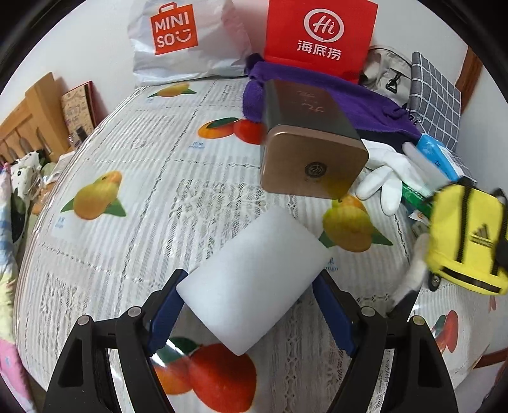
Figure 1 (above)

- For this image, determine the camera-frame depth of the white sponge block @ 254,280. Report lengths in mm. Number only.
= 94
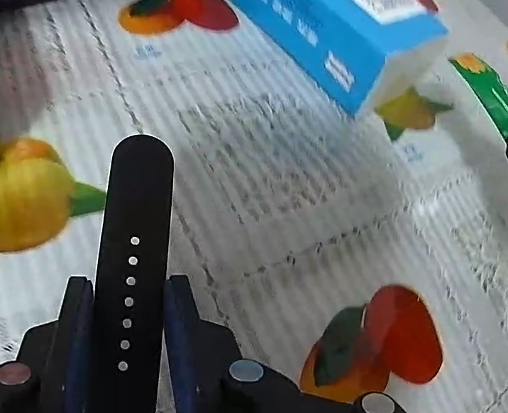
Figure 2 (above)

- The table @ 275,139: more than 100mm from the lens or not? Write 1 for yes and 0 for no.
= 1
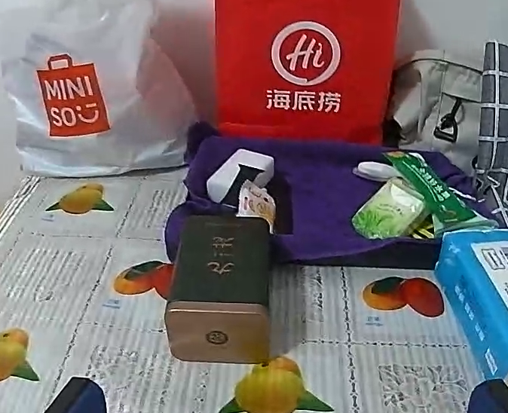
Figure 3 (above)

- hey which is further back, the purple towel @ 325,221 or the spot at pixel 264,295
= purple towel @ 325,221
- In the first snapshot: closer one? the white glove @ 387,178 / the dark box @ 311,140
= dark box
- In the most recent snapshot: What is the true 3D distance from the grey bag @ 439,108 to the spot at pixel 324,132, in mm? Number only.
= 164
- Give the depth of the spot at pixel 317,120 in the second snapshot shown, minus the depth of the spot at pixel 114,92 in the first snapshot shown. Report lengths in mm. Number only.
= -158
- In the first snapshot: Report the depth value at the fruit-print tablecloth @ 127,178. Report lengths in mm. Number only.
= 164
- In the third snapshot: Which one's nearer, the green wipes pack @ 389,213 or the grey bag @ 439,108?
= green wipes pack
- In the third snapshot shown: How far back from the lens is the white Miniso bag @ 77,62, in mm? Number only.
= 479
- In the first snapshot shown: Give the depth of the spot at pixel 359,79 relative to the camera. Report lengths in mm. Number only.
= 311
